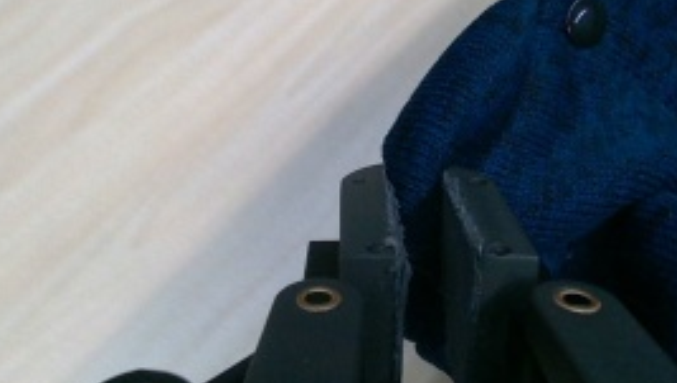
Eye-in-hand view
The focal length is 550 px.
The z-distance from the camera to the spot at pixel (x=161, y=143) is 266 mm.
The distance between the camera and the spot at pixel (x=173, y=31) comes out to 296 mm.
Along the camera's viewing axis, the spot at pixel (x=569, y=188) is 99 mm out.
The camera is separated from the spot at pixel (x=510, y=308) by 74 mm.
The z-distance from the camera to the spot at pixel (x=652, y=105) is 124 mm.
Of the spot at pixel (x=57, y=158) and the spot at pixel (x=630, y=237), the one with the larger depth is the spot at pixel (x=57, y=158).
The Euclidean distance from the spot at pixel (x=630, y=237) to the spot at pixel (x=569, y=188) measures 16 mm.
